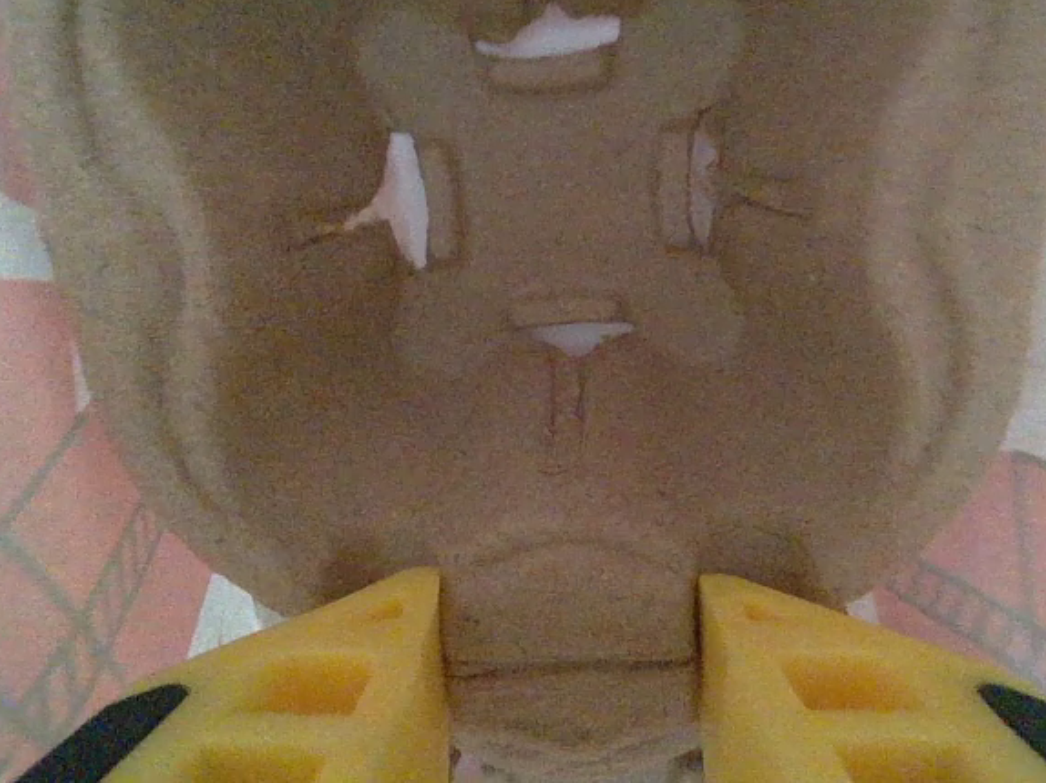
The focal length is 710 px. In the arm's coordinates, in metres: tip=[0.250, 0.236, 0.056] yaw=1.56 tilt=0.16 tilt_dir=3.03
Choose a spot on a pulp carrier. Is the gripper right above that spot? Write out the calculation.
Pulp carrier: at (571, 274)
Where the gripper would land: (580, 607)
Offset right in the image ≈ 0.000 m
Offset up in the image ≈ 0.037 m
Image right, in the arm's axes = (cos(yaw), sin(yaw)) = (cos(1.56), sin(1.56)) = (0.011, 1.000)
Image up, in the arm's axes = (-sin(yaw), cos(yaw)) = (-1.000, 0.011)
Move = offset right × image right + offset up × image up = 0.000 × (0.011, 1.000) + 0.037 × (-1.000, 0.011) = (-0.037, 0.000) m
Goal = tip + move = (0.250, 0.236) + (-0.037, 0.000) = (0.213, 0.236) m
Length of the move = √((-0.037)² + 0.000²) = 0.037 m
Lined up (within 0.02 m)? 0.037 ≥ 0.02, so no
